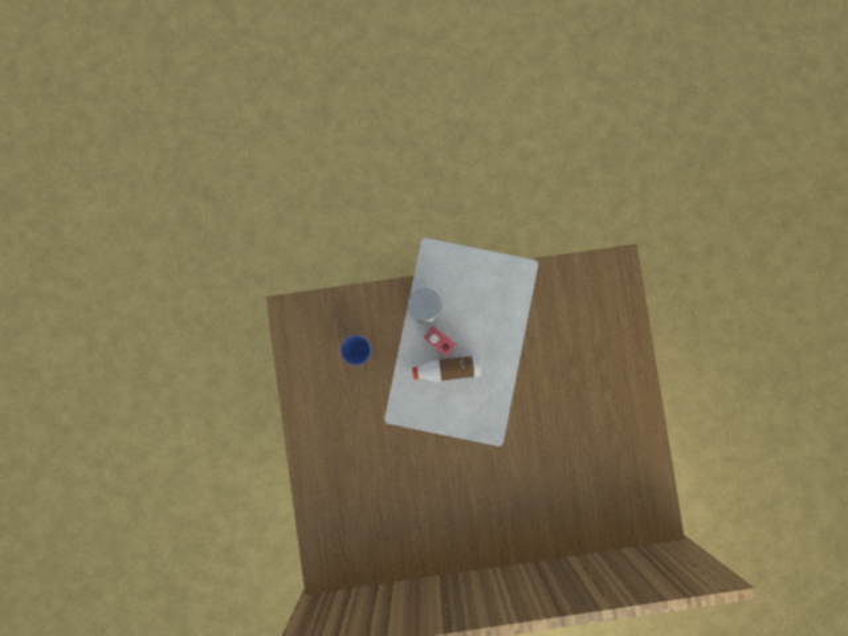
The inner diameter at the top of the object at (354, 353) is 64 mm.
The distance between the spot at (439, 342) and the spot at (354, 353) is 206 mm.
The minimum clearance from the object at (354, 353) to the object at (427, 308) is 113 mm.
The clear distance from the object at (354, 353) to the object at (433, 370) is 103 mm.
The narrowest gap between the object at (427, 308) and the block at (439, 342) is 9 mm.
